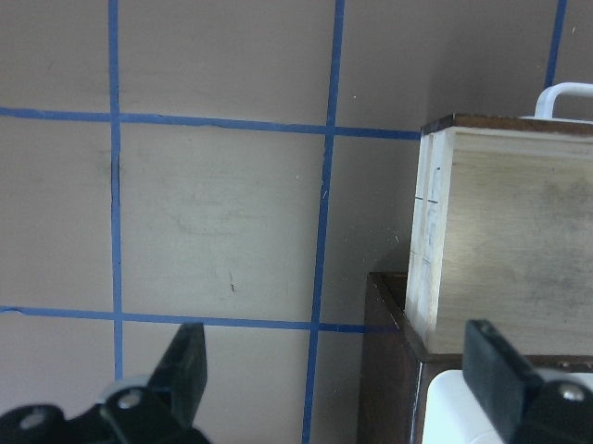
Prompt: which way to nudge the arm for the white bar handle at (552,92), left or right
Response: right

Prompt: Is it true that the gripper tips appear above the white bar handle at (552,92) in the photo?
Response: no

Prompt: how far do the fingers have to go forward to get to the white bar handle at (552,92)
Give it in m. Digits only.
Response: 0.210

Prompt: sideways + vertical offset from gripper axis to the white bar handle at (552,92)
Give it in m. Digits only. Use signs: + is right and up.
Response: (0.180, 0.100)

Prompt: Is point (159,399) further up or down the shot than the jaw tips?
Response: down

